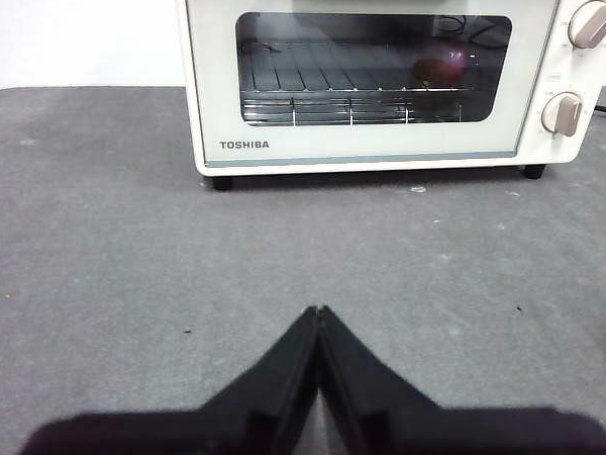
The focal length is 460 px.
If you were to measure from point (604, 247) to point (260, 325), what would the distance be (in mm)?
289

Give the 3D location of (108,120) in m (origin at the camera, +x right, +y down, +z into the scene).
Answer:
(-0.244, -0.134, 0.589)

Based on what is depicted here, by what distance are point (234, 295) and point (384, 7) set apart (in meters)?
0.240

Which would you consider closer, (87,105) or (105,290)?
(105,290)

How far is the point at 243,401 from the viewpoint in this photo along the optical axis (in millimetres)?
81

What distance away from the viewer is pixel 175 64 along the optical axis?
71.0 cm

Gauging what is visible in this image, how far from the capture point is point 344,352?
100 mm

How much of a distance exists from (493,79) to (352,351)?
0.361 meters

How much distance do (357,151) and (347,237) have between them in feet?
0.281

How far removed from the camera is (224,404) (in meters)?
0.080

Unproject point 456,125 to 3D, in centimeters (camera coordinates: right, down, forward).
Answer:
(13.8, -9.1, 40.9)

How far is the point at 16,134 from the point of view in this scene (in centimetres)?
54.4

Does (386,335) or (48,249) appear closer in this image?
(386,335)

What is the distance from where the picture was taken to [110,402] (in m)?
0.245

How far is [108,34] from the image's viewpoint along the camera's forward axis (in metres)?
0.678

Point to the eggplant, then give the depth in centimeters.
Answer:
(441, 68), 38.0 centimeters

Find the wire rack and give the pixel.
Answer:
(330, 91)

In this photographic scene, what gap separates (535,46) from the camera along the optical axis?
37.5 cm

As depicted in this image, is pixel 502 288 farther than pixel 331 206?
No
